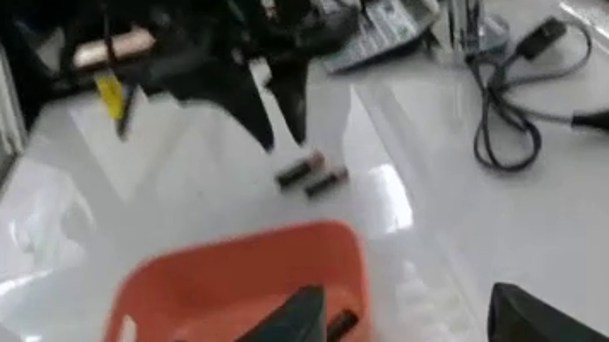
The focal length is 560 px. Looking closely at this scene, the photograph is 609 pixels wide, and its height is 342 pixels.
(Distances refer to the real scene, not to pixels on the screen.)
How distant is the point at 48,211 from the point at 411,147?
348mm

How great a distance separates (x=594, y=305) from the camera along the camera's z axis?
0.318 meters

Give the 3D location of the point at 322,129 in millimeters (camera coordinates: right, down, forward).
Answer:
(19, -40, 557)

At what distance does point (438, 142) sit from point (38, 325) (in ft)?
1.155

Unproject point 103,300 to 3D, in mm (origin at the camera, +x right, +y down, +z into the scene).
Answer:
(-152, 99, 436)

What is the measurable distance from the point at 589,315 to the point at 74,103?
0.660 metres

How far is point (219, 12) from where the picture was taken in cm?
36.3

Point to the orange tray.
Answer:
(240, 322)

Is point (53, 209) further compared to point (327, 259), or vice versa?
point (53, 209)

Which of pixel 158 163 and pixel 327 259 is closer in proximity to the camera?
pixel 327 259

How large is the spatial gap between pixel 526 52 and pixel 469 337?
0.346m

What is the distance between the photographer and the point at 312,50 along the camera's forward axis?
0.398 m

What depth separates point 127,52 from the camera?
0.826 m

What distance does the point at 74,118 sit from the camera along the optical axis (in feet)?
2.347

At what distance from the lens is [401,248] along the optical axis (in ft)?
1.308

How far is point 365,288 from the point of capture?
30.1cm

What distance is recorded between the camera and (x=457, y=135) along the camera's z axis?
0.491 m

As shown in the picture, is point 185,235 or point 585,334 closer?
point 585,334
